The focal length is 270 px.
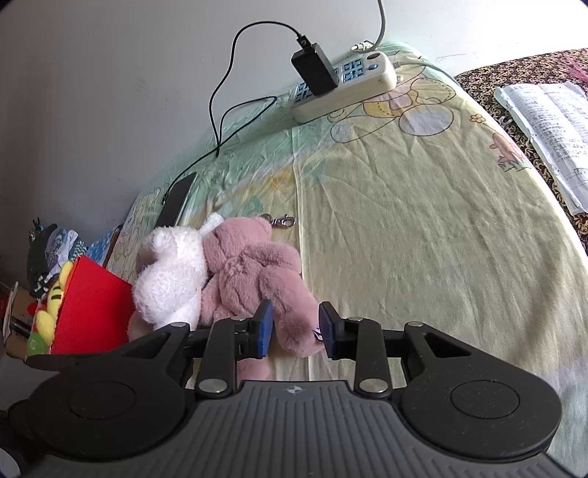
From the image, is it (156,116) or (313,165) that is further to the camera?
(156,116)

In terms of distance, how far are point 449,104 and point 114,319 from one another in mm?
475

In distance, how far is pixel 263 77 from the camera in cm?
49.9

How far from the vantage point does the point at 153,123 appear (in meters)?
0.560

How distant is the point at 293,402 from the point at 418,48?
629 mm

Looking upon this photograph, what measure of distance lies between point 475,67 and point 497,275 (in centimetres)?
57.7

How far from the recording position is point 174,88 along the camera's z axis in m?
0.496

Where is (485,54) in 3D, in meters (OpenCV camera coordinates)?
(0.432, -0.419, 0.404)

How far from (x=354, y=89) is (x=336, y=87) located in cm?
2.6

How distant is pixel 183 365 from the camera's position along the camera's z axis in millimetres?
74

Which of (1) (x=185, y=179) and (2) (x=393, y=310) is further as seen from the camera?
(1) (x=185, y=179)

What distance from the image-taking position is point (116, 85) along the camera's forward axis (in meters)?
0.459

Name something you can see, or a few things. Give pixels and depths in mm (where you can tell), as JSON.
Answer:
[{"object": "pink plush toy", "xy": [253, 275], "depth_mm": 215}, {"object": "white plush toy", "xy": [172, 279], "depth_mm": 182}, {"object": "yellow plush", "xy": [51, 305]}, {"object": "red box", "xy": [92, 305], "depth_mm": 249}]

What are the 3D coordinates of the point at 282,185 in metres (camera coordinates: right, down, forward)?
(-0.017, -0.064, 0.329)

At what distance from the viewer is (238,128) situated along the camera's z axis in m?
0.529

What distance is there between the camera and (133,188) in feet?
2.345

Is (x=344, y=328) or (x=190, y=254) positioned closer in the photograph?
(x=344, y=328)

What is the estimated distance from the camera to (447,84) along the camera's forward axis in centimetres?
27.4
